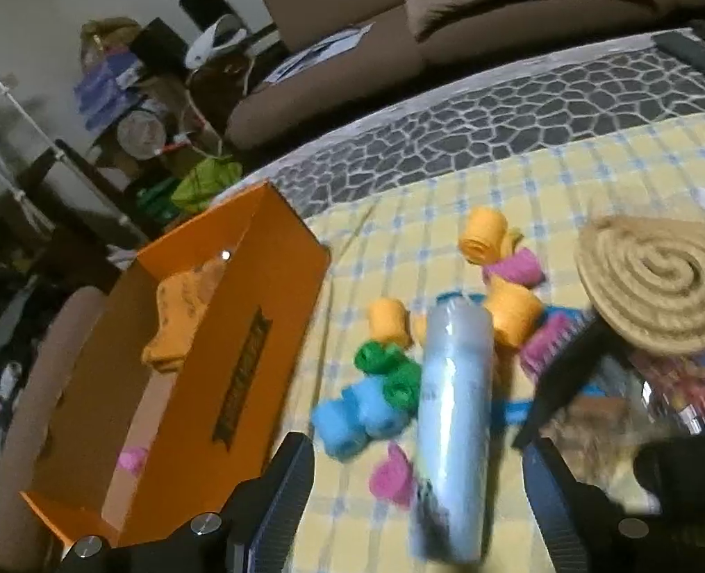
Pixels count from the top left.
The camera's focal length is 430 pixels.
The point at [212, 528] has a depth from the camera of 3 inches.
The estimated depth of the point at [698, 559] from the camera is 2 inches.
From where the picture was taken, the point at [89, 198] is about 62 inches away.
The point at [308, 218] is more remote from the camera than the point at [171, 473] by 10 inches.
